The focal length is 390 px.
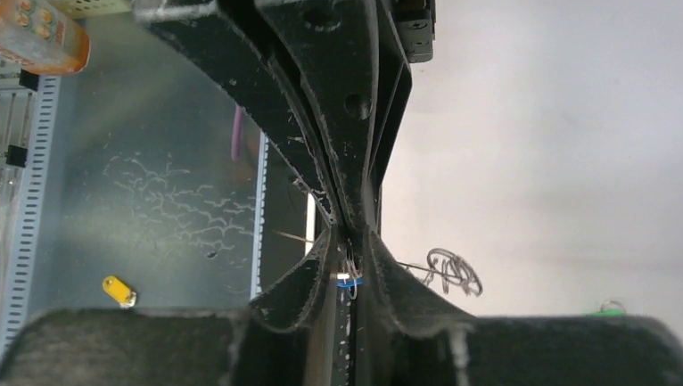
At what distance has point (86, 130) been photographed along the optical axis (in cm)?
57.7

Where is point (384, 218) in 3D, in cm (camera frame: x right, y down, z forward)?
(5.5, 3.2, 48.1)

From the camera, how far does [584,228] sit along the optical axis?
0.434m

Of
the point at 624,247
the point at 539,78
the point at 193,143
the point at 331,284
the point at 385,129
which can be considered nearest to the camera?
the point at 331,284

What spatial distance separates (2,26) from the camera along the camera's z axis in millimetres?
476

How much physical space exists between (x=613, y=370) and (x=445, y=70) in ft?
1.662

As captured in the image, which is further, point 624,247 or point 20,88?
point 20,88

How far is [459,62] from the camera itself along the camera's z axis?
0.491m

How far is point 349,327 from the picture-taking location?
0.468m

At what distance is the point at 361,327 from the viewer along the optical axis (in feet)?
1.543

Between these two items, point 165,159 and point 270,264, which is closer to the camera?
point 270,264

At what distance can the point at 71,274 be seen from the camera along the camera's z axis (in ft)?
1.797

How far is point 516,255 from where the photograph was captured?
44.4 cm

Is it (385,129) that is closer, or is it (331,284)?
(331,284)

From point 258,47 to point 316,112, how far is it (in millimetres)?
28

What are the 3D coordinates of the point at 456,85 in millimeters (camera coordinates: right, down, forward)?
(147, -138, 487)

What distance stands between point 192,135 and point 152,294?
222 mm

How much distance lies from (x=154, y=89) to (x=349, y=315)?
0.422m

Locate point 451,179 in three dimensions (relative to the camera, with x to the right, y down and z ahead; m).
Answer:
(0.136, -0.017, 0.471)

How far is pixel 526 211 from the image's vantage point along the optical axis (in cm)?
44.9

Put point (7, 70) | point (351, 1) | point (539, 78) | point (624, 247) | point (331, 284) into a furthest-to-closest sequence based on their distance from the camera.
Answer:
point (7, 70) > point (539, 78) > point (624, 247) > point (331, 284) > point (351, 1)

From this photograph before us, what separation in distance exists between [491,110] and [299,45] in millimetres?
443

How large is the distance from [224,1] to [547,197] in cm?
45.9
